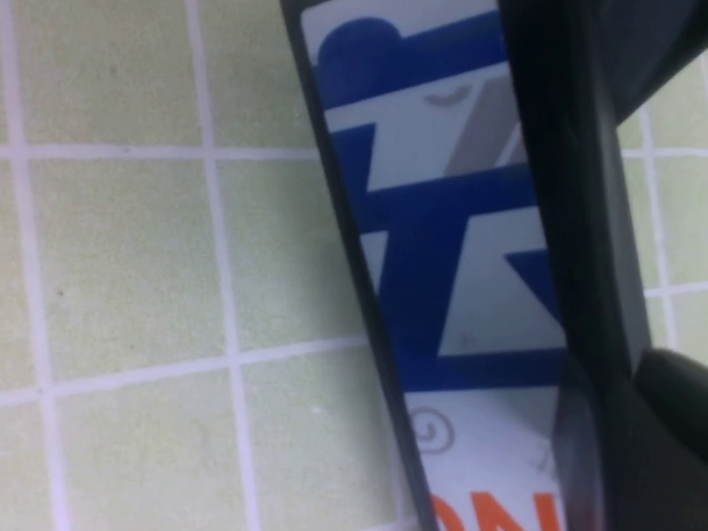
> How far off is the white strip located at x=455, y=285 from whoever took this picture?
Roughly 13.2cm
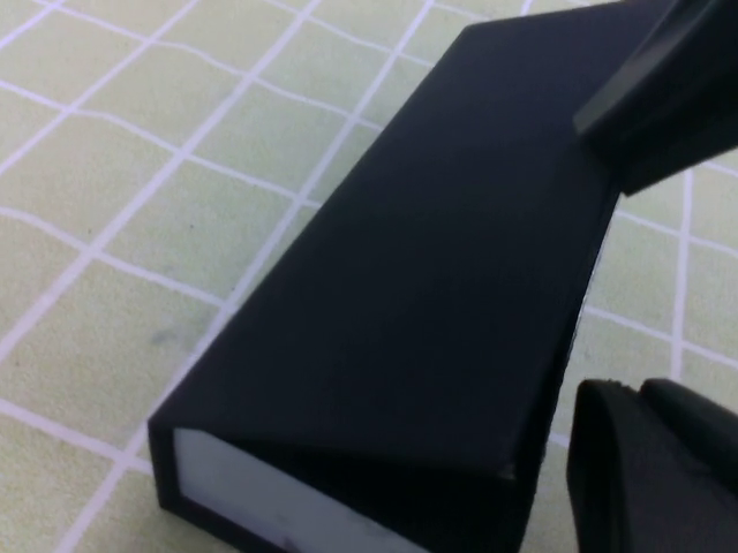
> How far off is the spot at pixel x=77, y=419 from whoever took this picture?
Roughly 15.6cm
